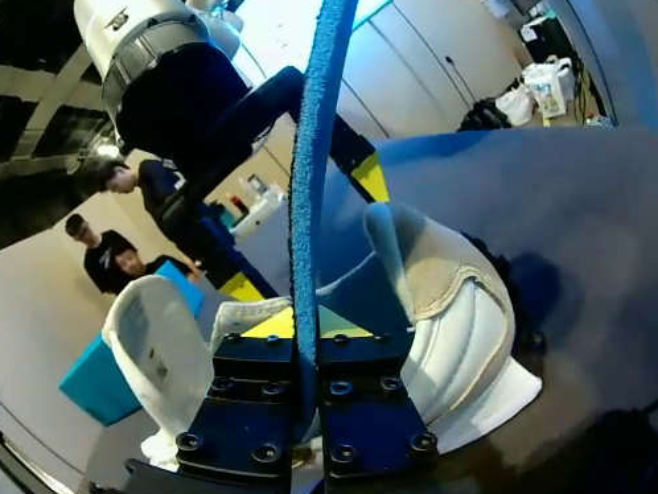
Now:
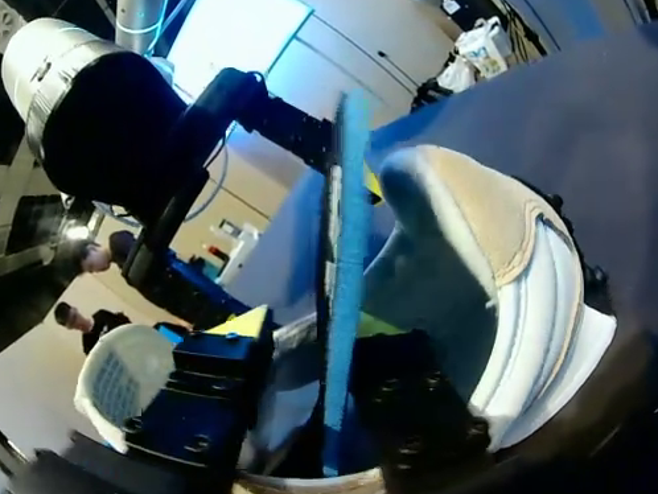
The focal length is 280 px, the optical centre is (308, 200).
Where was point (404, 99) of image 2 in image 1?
[459, 110]
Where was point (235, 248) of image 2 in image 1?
[257, 205]
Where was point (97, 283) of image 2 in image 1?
[114, 203]
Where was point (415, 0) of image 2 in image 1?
[495, 17]
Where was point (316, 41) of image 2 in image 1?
[388, 30]
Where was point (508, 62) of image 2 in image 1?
[567, 107]
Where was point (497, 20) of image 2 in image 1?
[569, 62]
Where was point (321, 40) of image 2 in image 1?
[393, 30]
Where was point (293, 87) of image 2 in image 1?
[355, 67]
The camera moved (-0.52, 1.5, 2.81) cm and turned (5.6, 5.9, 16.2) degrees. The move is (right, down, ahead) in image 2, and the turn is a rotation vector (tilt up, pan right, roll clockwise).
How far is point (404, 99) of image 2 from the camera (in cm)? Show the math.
Same point in image 1: (459, 110)
Lens distortion: too large to triangulate
Estimated depth ≈ 222.9 cm
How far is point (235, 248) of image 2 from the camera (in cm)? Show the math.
Same point in image 1: (257, 205)
Lens distortion: small
With the camera's turn undone = (257, 205) rotated by (-5.6, -5.9, -16.2) degrees = (234, 251)
Disparity in y = 251 − 248 = 3 px, too small to triangulate
Estimated depth ≈ 187.3 cm
